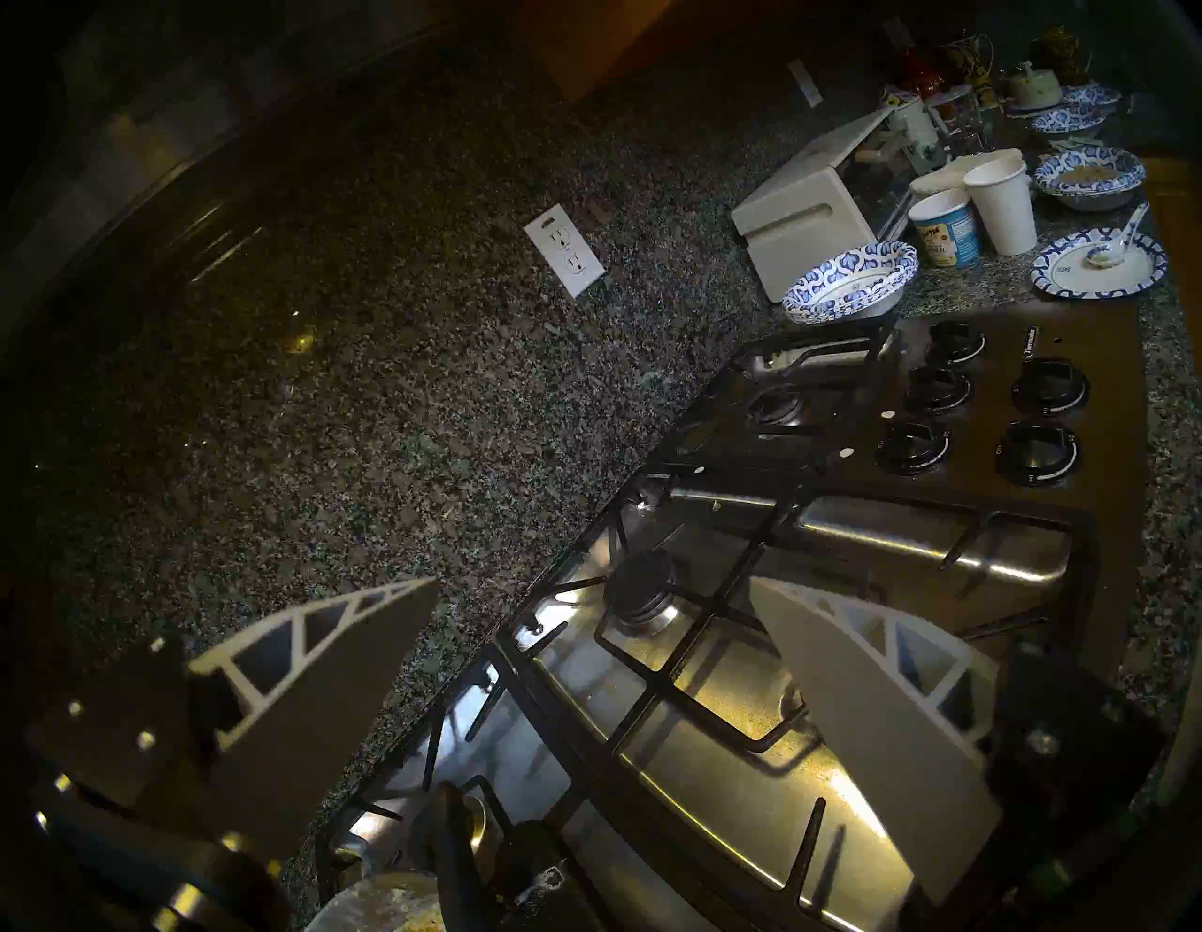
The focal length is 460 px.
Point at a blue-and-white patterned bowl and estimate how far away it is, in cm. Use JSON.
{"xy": [878, 286], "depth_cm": 50.7}
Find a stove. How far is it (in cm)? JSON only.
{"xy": [945, 470], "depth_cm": 33.8}
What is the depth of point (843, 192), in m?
0.593
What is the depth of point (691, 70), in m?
0.705
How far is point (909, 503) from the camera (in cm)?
33.9
